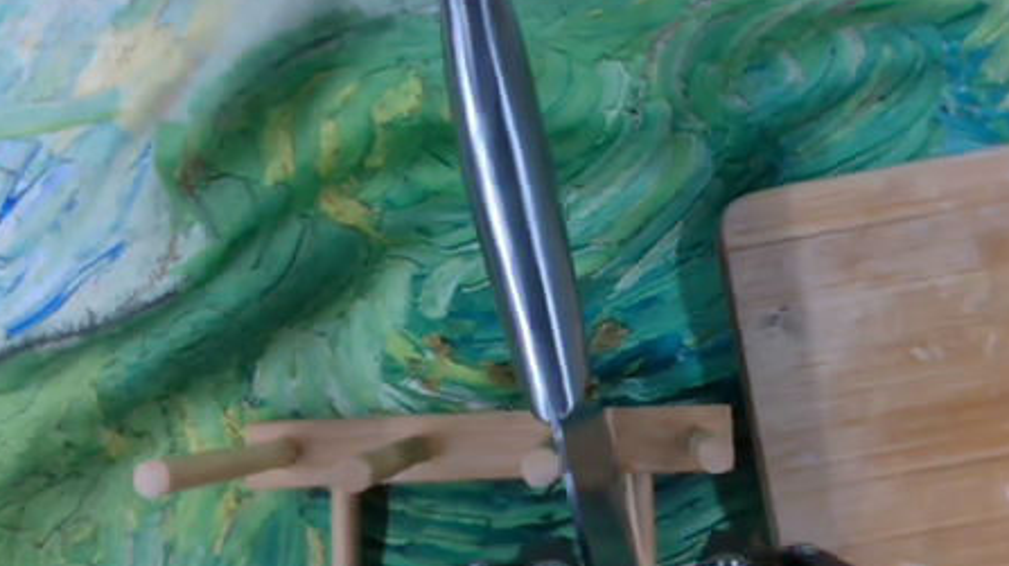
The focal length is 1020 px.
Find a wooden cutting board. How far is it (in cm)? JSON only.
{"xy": [983, 292], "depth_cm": 33.1}
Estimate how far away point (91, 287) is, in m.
0.338
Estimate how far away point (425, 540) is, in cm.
33.8
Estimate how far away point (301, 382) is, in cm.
34.1
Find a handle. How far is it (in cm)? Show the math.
Location: (511, 186)
Opposite edges: (472, 206), (556, 188)
Size in the image = √((556 − 472)² + (206 − 188)²) = 86 px
Real size ≈ 2.1 cm
Depth = focal length × real size ÷ size in the image = 1020 × 2.1 ÷ 86 = 24.9 cm
